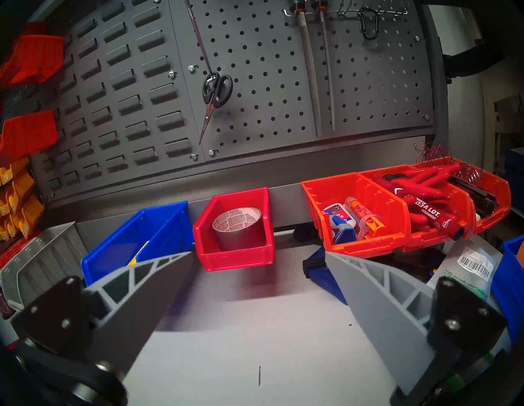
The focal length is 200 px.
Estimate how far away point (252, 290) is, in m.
0.349
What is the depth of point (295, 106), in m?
0.339
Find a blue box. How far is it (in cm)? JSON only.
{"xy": [164, 226], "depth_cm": 29.4}
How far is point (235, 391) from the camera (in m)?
0.197
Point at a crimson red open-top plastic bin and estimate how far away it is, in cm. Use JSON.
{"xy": [213, 258], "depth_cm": 26.6}
